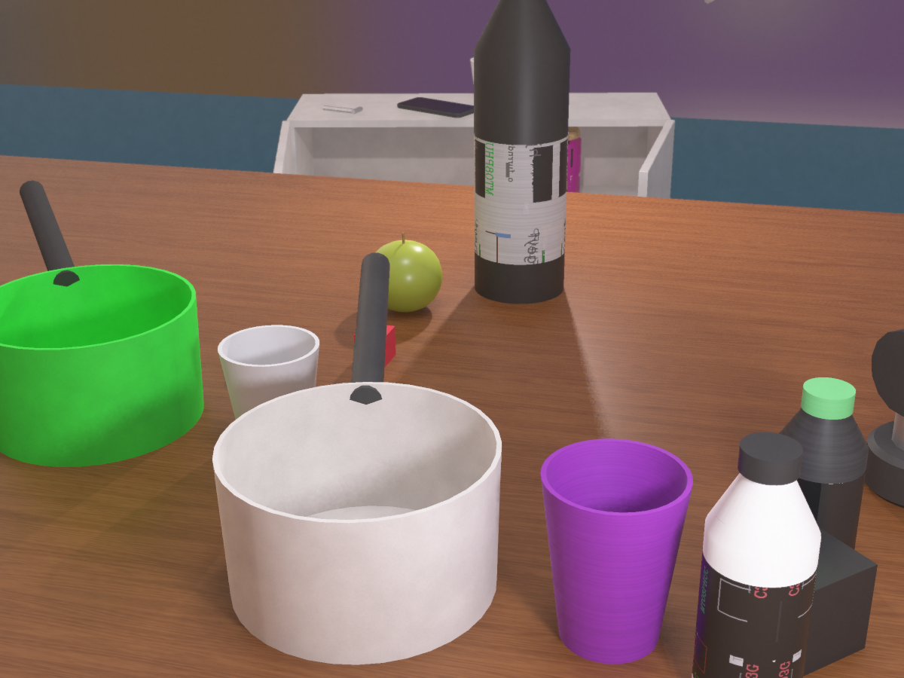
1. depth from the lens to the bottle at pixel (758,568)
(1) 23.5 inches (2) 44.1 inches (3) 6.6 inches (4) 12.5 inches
1
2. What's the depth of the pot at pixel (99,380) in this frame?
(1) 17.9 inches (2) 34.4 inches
2
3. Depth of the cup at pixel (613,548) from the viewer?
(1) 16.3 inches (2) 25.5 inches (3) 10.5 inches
2
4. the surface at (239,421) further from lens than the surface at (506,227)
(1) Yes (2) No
2
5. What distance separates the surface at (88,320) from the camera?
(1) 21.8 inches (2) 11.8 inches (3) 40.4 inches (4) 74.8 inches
3
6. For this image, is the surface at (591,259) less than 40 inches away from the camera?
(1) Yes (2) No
2
